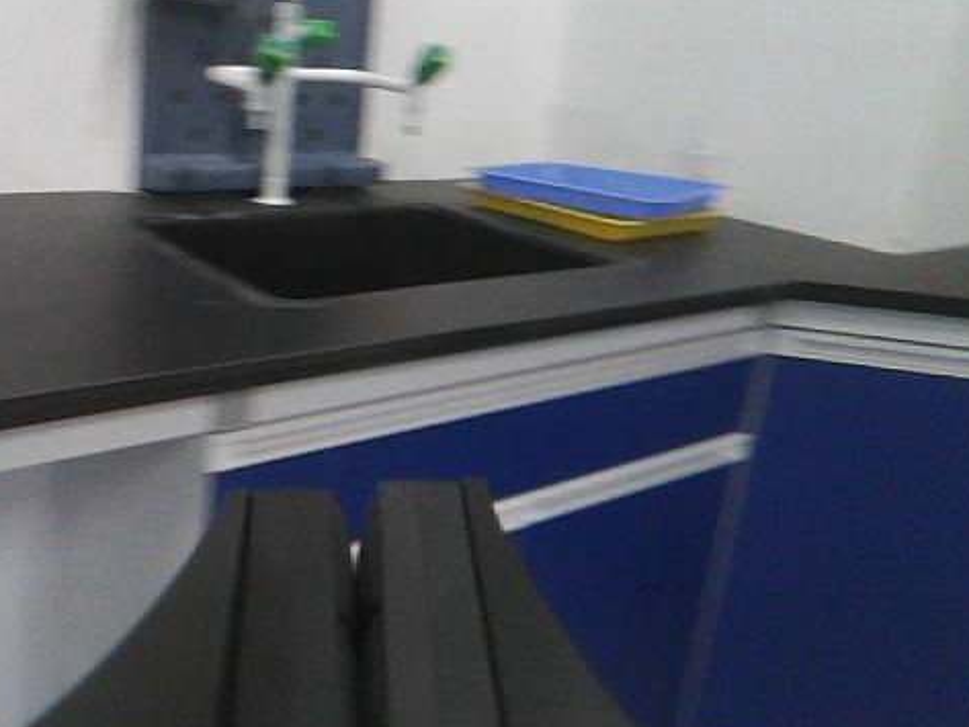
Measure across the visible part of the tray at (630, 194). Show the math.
Actual size: about 33.4 cm
Edges: (481, 176), (711, 204)
Size in the image = sqrt((711 - 481)^2 + (204 - 176)^2) = 232 px
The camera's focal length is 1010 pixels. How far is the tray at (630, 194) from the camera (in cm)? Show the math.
Distance = focal length * actual size / size in the image = 1010 * 33.4 / 232 = 145.4 cm
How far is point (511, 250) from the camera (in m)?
1.41
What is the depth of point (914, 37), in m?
1.38
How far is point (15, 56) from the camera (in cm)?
137.2
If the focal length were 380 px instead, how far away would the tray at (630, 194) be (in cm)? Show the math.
Distance = focal length * actual size / size in the image = 380 * 33.4 / 232 = 54.7 cm
